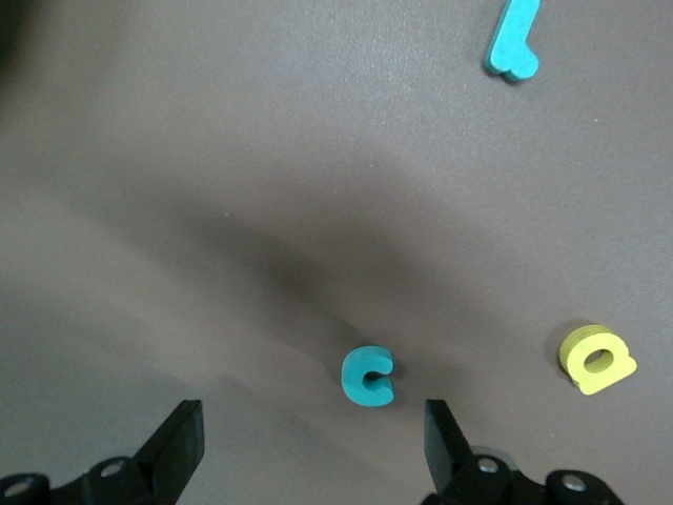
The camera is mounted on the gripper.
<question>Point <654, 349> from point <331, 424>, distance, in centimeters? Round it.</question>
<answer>The distance from point <654, 349> to point <331, 424> is 14 centimeters.</answer>
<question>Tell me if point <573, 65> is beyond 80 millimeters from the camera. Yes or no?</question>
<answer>Yes</answer>
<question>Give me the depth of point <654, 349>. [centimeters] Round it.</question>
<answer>Measured from the camera, point <654, 349> is 17 centimeters away.</answer>
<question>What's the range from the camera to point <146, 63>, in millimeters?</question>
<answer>The z-distance from the camera to point <146, 63> is 144 millimeters.</answer>
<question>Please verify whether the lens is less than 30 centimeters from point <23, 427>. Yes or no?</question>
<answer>Yes</answer>
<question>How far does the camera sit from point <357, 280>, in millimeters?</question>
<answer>Along the camera's viewing axis, point <357, 280> is 163 millimeters out.</answer>
